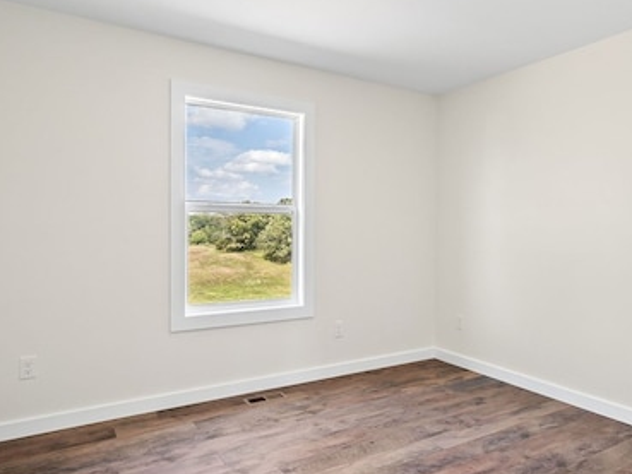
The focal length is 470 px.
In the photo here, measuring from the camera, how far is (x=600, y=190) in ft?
9.93

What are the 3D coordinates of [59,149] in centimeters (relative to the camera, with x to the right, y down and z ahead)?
(-152, -53, 300)

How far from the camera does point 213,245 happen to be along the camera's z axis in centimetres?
358

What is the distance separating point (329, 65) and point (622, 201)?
234 cm

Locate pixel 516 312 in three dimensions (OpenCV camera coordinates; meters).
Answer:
(1.61, 0.60, 3.64)

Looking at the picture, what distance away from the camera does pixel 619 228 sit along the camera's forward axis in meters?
2.91

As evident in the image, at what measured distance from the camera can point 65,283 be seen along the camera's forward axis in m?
3.03

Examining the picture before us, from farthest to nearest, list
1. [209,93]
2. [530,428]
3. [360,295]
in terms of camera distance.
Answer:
[360,295]
[209,93]
[530,428]

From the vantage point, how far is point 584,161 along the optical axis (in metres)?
3.12

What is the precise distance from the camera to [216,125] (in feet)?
11.7

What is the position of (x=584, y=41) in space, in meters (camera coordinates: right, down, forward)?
(1.83, -1.33, 3.03)

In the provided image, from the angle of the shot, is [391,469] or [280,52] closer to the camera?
[391,469]

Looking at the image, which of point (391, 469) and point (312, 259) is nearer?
point (391, 469)

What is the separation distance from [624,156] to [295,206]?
239 cm

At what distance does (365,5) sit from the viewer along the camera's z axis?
8.89ft

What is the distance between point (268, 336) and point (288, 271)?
541mm

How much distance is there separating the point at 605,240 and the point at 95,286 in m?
3.32

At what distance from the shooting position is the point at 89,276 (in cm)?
309

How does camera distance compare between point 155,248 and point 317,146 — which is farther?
point 317,146

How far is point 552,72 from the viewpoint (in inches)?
131

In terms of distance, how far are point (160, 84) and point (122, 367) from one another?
73.5 inches

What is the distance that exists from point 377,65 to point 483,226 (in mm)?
1605

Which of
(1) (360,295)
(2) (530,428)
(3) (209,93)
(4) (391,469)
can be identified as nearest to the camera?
(4) (391,469)
